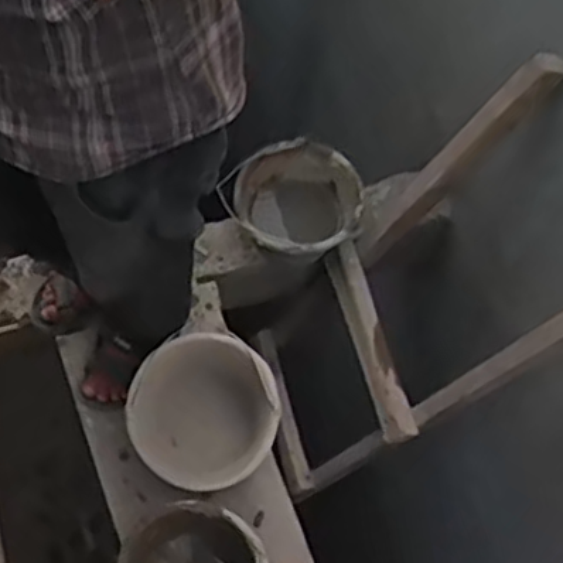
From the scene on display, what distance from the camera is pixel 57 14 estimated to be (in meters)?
0.57

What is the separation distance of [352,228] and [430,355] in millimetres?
346

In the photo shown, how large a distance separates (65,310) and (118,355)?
167 millimetres

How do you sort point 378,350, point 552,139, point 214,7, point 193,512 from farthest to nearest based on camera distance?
point 378,350
point 552,139
point 193,512
point 214,7

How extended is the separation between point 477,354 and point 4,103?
1320 mm

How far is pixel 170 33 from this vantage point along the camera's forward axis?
0.62m

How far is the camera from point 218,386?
1340 millimetres

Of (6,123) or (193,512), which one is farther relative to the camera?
(193,512)

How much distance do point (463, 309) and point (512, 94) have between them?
1.687 feet

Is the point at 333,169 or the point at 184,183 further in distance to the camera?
the point at 333,169

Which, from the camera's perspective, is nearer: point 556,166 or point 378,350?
point 556,166

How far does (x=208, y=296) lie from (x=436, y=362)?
1.953 feet

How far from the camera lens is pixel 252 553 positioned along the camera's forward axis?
121.8cm

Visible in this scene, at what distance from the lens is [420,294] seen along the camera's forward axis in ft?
5.81

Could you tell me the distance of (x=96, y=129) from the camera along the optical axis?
2.182 feet

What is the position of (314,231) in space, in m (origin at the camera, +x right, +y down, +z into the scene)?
(0.068, -0.103, 1.827)

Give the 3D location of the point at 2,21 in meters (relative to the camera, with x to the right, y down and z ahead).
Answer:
(-0.195, -0.178, 0.582)

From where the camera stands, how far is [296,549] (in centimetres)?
137.6

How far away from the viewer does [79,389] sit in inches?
57.23

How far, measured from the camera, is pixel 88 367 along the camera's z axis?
1409 mm

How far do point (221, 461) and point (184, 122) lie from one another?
2.650 feet

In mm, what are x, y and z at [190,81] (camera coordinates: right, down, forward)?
(-73, -153, 662)

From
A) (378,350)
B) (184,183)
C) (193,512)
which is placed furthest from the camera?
(378,350)
